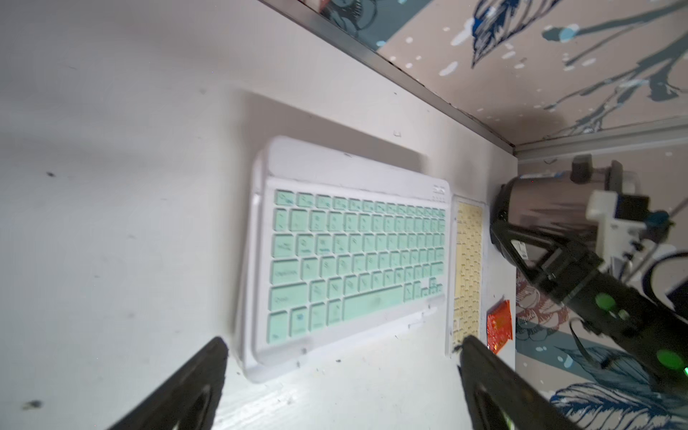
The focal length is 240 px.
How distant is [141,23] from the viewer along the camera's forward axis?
148 mm

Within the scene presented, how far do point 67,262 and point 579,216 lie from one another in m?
0.60

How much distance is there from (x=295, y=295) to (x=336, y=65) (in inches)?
8.26

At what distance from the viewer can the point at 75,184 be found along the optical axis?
13.1cm

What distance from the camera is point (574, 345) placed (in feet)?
1.86

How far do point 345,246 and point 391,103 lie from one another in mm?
192

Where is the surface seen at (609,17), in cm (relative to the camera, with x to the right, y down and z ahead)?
(30.0, -20.3, 27.0)

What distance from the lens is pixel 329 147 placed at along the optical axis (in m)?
0.24

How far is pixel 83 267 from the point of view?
0.13 meters

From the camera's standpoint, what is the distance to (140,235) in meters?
0.15

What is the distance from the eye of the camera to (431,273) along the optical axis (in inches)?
11.48

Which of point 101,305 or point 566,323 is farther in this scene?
point 566,323

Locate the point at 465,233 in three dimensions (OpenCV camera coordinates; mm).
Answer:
(215, 38, 424)

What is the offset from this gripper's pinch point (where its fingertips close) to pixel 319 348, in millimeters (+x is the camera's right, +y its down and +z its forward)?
(-18, 52, 95)

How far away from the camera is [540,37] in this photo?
0.989ft

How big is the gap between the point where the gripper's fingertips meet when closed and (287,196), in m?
0.10

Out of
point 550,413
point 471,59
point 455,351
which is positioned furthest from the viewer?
point 455,351

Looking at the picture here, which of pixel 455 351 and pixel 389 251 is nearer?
pixel 389 251

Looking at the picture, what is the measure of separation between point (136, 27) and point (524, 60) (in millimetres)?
438

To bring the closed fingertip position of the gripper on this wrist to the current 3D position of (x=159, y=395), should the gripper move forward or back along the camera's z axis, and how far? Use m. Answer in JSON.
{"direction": "back", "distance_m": 0.030}

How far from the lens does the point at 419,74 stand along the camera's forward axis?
0.36 meters

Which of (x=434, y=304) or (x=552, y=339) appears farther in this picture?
(x=552, y=339)

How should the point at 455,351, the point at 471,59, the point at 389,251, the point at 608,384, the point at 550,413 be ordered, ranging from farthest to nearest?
the point at 608,384, the point at 455,351, the point at 471,59, the point at 389,251, the point at 550,413

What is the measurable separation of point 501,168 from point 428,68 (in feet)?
1.07

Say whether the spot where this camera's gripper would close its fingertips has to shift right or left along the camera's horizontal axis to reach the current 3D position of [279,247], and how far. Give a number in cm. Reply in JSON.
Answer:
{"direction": "left", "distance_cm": 4.3}

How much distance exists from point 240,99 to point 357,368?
0.889 feet

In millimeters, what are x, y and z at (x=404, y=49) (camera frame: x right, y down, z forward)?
(80, -196, 313)
